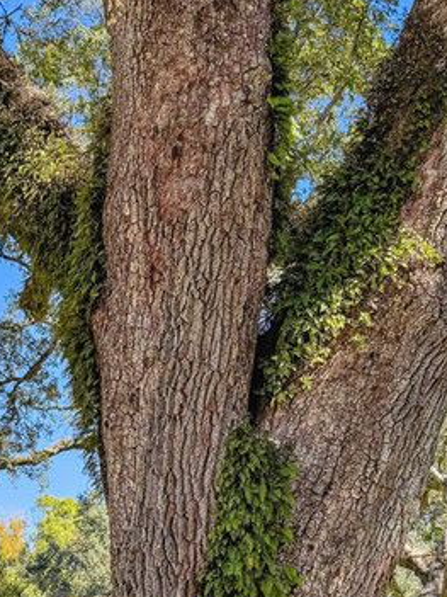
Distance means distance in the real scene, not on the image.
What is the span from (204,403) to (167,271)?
61 centimetres

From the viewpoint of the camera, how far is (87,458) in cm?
482

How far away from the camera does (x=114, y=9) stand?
14.9ft

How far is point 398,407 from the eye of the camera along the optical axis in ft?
13.3

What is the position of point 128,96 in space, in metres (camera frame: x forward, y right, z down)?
(4.41, -0.44, -0.90)

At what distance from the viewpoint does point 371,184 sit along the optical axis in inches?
172

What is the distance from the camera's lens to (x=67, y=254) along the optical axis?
497cm

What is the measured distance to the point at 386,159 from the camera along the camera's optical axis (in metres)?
4.42

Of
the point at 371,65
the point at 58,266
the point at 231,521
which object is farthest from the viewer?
the point at 371,65

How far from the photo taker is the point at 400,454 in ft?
13.3

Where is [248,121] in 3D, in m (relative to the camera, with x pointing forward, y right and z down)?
(4.33, 0.11, -0.77)

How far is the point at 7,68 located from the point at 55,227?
1.61m

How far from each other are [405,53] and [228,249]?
1292 millimetres

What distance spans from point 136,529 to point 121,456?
0.35 m

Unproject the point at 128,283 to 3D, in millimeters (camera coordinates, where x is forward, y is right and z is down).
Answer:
(4249, -436, -60)

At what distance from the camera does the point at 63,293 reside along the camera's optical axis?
15.7 ft

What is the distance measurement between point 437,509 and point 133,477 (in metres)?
16.1

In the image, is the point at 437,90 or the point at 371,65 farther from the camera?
the point at 371,65

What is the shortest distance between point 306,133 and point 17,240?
413 cm

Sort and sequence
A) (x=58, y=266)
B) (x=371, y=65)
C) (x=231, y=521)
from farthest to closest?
1. (x=371, y=65)
2. (x=58, y=266)
3. (x=231, y=521)

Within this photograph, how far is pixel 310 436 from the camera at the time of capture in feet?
13.3

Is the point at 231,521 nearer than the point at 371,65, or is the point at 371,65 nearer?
the point at 231,521

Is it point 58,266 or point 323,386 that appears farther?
point 58,266
